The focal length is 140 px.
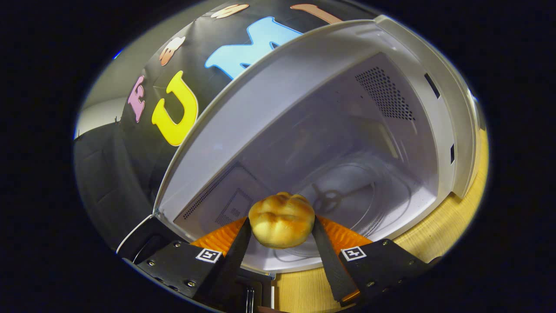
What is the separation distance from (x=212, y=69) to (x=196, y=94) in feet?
0.383

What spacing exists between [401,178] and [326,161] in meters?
0.186

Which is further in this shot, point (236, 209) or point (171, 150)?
point (171, 150)

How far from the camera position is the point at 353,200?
20.1 centimetres

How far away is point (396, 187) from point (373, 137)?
96mm

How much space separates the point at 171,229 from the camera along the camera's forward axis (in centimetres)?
10.4

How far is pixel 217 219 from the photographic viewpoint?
17.6 centimetres

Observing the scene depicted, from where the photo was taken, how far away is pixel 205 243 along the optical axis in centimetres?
7.9

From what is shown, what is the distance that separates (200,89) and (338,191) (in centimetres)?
54.5

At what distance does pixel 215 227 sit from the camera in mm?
164

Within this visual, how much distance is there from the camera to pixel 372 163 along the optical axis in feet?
0.756

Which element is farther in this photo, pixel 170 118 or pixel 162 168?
pixel 162 168

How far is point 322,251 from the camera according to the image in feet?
0.288

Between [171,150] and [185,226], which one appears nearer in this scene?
[185,226]

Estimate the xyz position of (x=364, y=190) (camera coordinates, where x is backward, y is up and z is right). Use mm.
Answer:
(-200, -53, 133)

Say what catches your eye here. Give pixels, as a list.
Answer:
- bread roll [281, 219]
- glass turntable [369, 195]
- wooden table [438, 234]
- open microwave [304, 108]

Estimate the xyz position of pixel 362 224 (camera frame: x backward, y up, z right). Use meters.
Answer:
(-0.153, -0.097, 0.109)

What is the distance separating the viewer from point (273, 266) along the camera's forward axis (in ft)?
0.529
